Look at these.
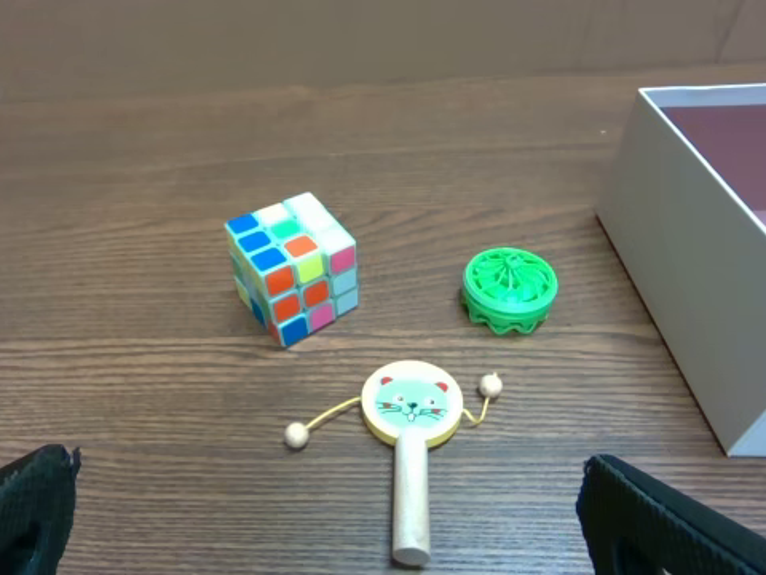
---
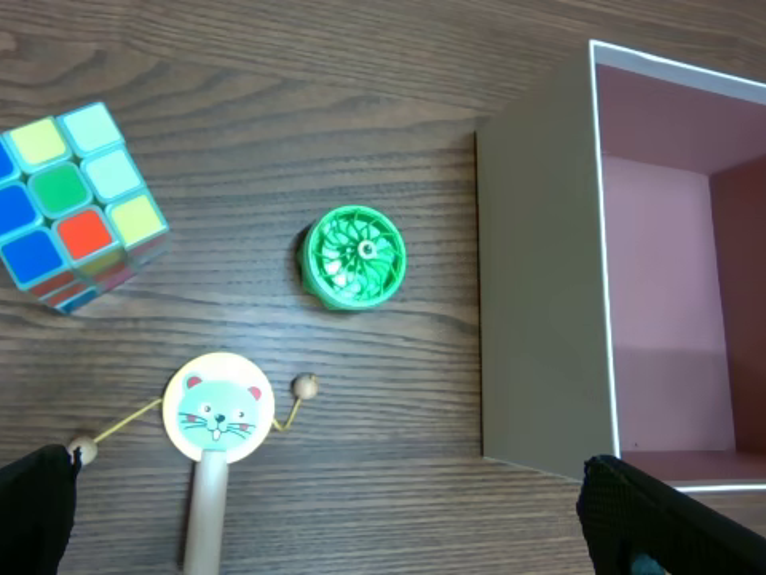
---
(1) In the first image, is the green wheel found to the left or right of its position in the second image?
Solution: Right.
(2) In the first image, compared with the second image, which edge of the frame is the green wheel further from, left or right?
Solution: Left.
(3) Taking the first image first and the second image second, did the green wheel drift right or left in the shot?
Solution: Left.
